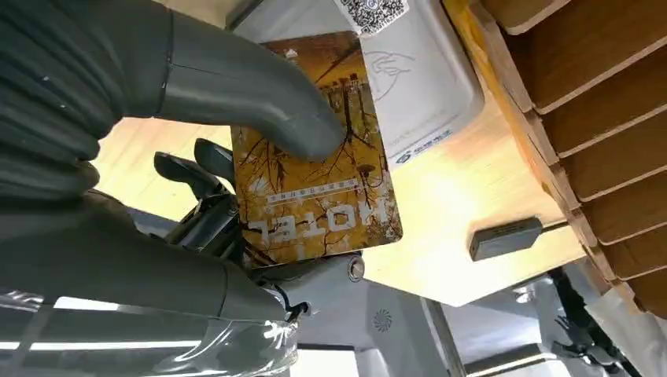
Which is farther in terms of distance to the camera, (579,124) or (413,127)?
(413,127)

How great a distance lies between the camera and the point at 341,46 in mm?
132

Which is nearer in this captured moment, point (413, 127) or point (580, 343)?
point (413, 127)

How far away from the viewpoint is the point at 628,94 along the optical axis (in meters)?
0.12

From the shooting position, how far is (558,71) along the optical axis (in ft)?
0.37

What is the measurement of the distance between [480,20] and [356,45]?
4.6 cm

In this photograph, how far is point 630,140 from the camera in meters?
0.13

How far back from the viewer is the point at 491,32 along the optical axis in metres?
0.10

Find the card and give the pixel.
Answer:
(315, 173)

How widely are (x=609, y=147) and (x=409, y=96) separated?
83mm

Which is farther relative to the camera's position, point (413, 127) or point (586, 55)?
point (413, 127)

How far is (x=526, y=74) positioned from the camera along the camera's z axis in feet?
0.40

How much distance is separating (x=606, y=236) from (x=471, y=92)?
87 millimetres

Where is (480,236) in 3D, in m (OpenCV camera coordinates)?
(0.153, 0.047, 0.354)

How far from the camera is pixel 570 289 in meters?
1.78

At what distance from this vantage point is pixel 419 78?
0.518ft

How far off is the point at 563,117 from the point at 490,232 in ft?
0.82

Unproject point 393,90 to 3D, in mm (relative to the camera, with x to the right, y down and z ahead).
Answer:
(28, -47, 161)
